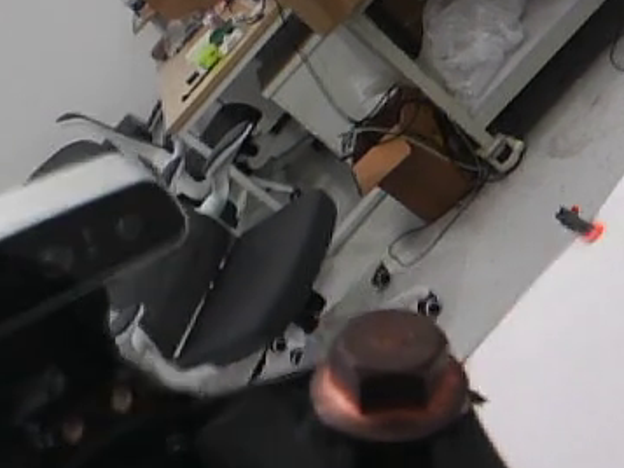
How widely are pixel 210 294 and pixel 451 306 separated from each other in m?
0.745

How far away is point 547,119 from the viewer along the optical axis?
2.739m

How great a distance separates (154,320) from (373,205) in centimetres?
113.9

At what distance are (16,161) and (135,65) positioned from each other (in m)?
0.687

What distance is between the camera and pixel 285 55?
3.292 metres

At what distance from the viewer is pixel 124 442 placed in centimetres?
16.5

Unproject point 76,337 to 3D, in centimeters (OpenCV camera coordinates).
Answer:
(-4.8, 2.1, 18.2)

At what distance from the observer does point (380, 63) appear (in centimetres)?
307.4

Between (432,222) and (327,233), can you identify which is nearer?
(327,233)

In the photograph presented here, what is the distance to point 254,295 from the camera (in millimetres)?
2366

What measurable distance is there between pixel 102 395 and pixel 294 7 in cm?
234.7

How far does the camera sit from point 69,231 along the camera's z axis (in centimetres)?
16.0

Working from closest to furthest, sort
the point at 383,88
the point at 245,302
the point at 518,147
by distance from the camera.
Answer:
the point at 245,302 < the point at 518,147 < the point at 383,88

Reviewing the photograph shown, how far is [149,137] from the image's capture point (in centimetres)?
397.1

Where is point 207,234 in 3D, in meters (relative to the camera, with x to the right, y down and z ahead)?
(-0.332, 0.002, 2.776)

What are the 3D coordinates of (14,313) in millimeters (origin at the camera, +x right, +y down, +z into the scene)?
(-53, 14, 160)

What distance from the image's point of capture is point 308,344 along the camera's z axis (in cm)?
281.8

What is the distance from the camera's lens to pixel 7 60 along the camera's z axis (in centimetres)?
386.8

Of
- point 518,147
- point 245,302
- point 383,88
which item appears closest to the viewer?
point 245,302

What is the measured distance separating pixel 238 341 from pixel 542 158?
3.579ft

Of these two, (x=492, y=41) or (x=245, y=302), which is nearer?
(x=245, y=302)

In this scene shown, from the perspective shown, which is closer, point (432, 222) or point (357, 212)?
point (432, 222)

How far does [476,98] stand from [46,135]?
210.5 cm
